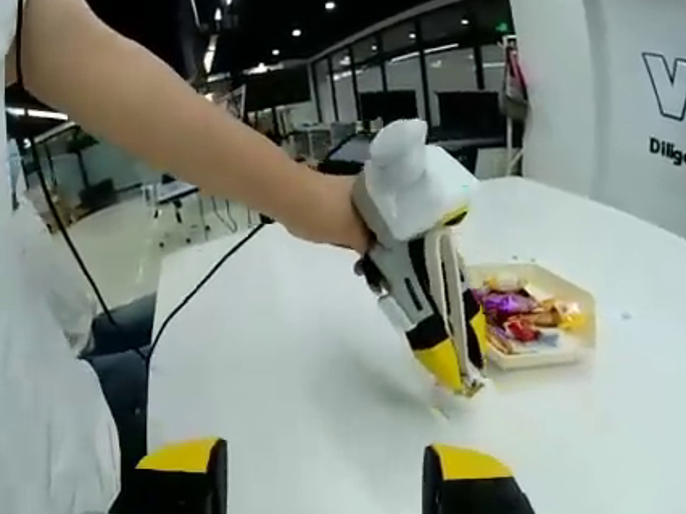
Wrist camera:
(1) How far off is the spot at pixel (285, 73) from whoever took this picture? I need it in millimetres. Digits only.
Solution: 2664
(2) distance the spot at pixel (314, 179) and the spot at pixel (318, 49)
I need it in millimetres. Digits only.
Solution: 5915
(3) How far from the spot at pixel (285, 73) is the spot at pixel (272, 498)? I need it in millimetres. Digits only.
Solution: 3083
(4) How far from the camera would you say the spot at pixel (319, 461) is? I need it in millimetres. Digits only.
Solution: 244
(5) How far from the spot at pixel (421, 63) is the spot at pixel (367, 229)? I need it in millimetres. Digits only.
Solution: 4537
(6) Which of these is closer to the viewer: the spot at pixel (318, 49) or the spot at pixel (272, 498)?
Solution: spot at pixel (272, 498)
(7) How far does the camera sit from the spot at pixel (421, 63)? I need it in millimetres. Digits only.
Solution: 3878
